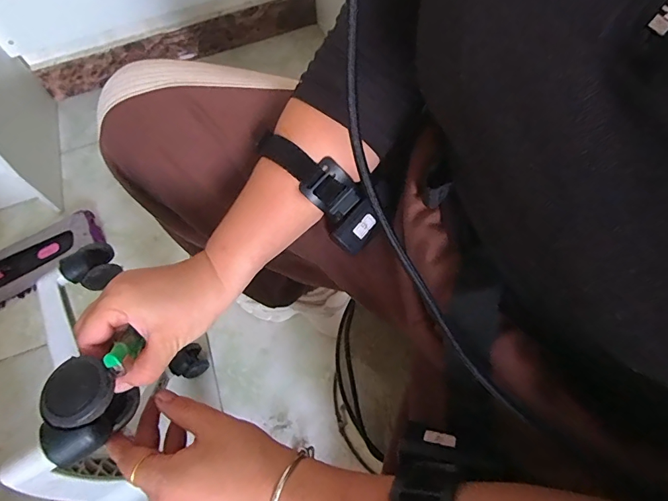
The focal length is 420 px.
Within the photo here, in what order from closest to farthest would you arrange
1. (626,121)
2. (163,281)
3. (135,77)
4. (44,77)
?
(626,121)
(163,281)
(135,77)
(44,77)

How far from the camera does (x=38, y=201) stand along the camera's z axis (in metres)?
0.965

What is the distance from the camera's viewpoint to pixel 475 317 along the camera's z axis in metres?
0.270

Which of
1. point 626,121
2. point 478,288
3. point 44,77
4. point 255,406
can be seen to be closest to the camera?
point 626,121

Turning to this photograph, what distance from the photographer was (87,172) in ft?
3.299

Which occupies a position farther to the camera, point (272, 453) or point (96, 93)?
point (96, 93)

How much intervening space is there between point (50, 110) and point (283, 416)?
1011 mm

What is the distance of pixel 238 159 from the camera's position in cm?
38.3

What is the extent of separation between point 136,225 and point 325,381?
0.542 metres

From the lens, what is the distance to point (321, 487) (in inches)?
10.13

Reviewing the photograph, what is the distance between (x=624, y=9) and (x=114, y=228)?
0.969 meters

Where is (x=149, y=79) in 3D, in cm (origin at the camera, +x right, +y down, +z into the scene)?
(-17.0, -15.8, 38.8)

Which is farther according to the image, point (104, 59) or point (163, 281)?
point (104, 59)

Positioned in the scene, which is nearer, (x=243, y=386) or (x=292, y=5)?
(x=243, y=386)

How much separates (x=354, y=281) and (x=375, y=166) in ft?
0.364

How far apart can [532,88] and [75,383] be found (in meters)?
0.320

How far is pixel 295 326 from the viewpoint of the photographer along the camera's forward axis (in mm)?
791

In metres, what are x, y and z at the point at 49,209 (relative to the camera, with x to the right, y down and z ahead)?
(-0.644, -0.094, 0.952)

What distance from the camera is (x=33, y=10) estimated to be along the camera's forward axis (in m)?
0.923

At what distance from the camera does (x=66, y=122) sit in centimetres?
107.4

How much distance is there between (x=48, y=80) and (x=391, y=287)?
114.5 cm

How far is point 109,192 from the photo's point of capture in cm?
97.5

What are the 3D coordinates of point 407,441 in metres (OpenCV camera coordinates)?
(0.051, 0.134, 0.295)
